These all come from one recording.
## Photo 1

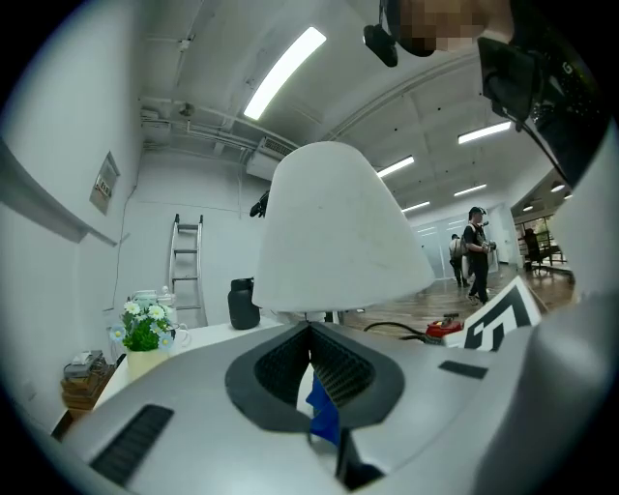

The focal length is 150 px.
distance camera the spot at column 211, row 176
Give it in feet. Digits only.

6.9

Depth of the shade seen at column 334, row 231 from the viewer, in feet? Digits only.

0.3

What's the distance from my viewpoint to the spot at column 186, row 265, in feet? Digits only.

5.5

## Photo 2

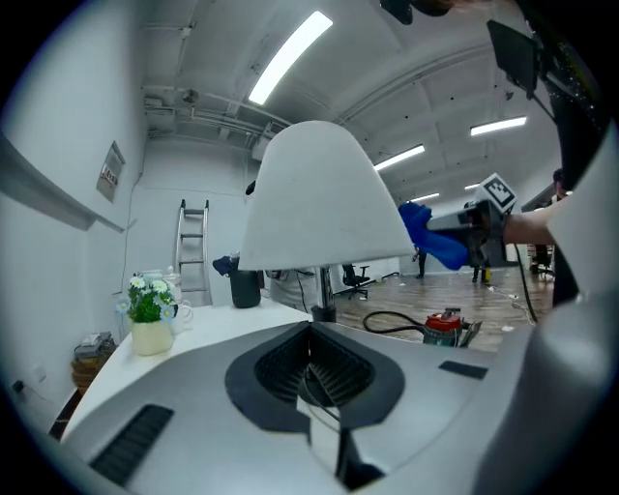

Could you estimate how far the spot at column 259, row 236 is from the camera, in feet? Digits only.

0.4

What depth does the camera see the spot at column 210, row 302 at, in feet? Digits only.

5.8

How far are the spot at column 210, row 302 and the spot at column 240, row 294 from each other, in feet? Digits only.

5.5

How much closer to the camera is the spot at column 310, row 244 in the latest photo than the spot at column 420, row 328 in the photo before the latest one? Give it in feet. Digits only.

5.0

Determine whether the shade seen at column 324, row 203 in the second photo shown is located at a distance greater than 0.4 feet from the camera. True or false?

False

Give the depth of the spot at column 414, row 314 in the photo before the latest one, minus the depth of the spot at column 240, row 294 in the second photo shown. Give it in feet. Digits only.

5.0

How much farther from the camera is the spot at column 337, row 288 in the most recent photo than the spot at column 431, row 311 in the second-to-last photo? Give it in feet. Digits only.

5.6

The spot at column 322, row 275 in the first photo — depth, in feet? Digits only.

0.3

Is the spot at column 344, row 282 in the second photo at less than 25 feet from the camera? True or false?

True

